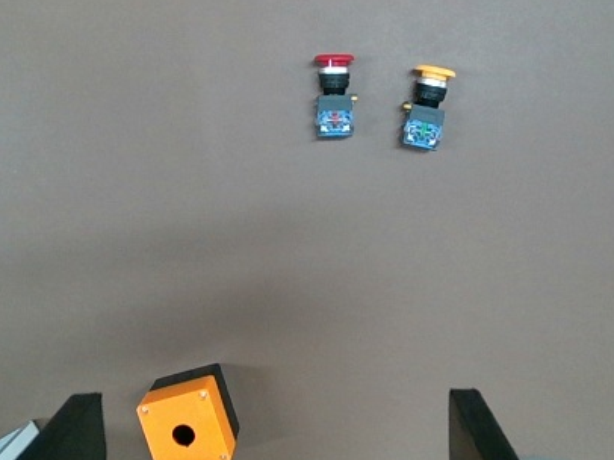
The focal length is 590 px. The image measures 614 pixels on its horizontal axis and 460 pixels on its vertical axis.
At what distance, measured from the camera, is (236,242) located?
596 mm

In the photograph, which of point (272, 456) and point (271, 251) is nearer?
point (271, 251)

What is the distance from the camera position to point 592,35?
54.5 centimetres

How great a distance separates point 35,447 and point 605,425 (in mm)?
630

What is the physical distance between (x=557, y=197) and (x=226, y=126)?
13.21 inches

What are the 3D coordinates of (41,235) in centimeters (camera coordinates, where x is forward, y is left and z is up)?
(60.4, 27.2, -0.5)

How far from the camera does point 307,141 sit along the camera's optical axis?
1.888ft

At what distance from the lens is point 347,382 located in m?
0.617

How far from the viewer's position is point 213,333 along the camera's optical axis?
614mm

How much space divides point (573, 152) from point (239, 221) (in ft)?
1.108

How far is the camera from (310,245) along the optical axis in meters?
0.593

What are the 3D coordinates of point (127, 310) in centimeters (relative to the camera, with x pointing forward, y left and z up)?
(61.3, 18.5, -8.3)

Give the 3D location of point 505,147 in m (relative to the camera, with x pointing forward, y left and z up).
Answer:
(0.568, -0.196, 0.081)

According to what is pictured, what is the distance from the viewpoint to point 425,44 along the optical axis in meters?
0.554

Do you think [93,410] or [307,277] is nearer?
[93,410]

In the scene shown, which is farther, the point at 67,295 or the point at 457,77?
the point at 67,295

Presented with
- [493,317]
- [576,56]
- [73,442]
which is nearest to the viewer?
[73,442]

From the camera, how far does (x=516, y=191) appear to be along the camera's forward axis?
0.575 m

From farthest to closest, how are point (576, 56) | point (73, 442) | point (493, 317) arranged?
1. point (493, 317)
2. point (576, 56)
3. point (73, 442)

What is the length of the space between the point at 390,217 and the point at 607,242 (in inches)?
8.57

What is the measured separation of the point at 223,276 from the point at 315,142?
0.540 feet

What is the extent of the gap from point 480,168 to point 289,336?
0.841 feet

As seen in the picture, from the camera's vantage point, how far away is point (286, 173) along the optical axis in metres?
0.582
